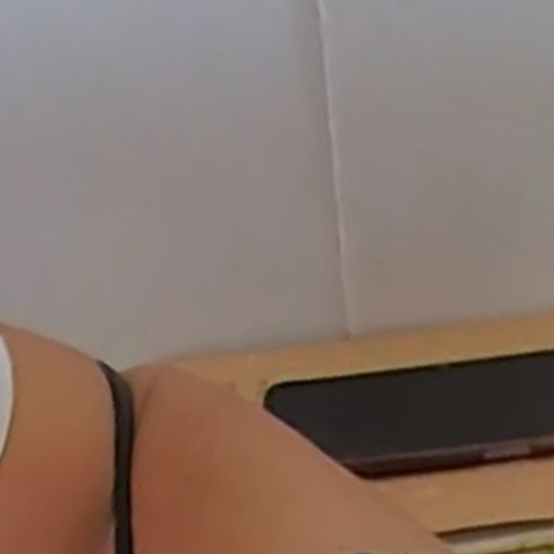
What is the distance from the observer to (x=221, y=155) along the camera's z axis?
0.65 metres

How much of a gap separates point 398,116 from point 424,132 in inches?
0.62

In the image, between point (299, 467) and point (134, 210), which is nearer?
point (299, 467)

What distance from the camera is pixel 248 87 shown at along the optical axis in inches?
23.85

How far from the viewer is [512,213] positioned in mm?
619

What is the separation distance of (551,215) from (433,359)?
0.11m

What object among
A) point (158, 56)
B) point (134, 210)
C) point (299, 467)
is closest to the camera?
point (299, 467)

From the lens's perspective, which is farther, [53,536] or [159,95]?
[159,95]

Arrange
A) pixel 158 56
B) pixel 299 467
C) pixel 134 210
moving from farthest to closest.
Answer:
pixel 134 210 > pixel 158 56 > pixel 299 467

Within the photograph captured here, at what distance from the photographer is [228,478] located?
0.974 ft

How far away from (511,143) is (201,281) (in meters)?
0.22

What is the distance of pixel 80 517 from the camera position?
31.3cm

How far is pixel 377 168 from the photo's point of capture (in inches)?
25.39

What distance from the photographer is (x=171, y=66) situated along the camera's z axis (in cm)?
63.4

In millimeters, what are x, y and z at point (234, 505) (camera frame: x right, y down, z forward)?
(-11, 57, 293)

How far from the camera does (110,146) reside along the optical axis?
696 mm

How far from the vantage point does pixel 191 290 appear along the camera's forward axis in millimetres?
712

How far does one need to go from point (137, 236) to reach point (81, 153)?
0.06 meters

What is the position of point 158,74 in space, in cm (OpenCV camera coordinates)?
(-6.2, -10.7, 64.6)

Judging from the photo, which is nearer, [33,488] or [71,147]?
[33,488]

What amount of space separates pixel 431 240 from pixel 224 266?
0.12 metres

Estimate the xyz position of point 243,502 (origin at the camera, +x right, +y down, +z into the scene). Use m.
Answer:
(-0.008, 0.056, 0.293)

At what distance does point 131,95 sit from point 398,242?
0.562 ft
